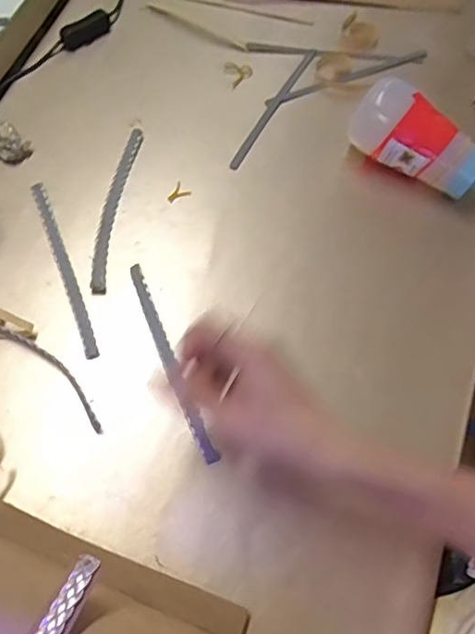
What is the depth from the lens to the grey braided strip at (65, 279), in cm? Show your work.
Edge pixels: (37, 184), (94, 359)
Physical span across the line of sight ≈ 17.0 cm
Apparent span = √((94 - 37)² + (359 - 184)²) = 184 px
Focal length ≈ 550 px
Distance from the camera = focal length × physical span / apparent span = 550 × 17.0 / 184 = 50.8 cm
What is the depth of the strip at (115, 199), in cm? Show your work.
Edge pixels: (136, 125), (94, 295)
Physical span across the line of sight ≈ 17.0 cm
Apparent span = √((136 - 94)² + (295 - 125)²) = 175 px
Distance from the camera = focal length × physical span / apparent span = 550 × 17.0 / 175 = 53.4 cm
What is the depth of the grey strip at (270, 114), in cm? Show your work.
Edge pixels: (313, 49), (230, 167)
Physical span across the line of sight ≈ 15.2 cm
Apparent span = √((313 - 230)² + (167 - 49)²) = 144 px
Distance from the camera = focal length × physical span / apparent span = 550 × 15.2 / 144 = 58.1 cm
